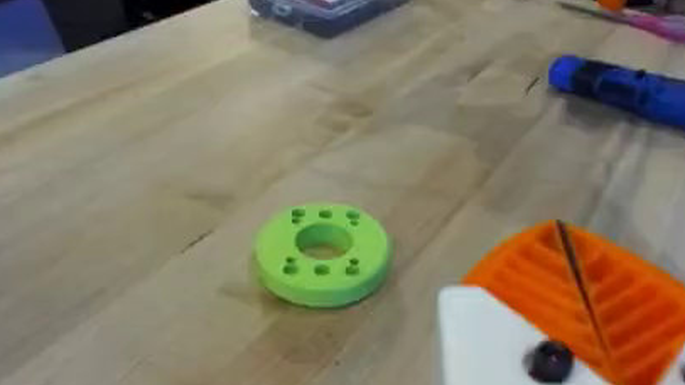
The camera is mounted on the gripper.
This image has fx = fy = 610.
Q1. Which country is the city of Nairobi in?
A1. Nairobi is in Kenya.

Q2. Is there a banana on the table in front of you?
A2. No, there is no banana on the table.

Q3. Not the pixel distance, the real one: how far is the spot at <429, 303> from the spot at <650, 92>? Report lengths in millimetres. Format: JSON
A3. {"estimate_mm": 350}

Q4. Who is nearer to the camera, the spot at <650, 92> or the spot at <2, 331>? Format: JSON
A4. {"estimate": "spot at <2, 331>"}

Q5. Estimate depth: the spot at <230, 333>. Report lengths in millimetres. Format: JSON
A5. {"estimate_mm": 372}

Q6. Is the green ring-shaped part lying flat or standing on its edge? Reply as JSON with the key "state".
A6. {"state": "lying flat"}

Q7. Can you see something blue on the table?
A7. Yes, you can.

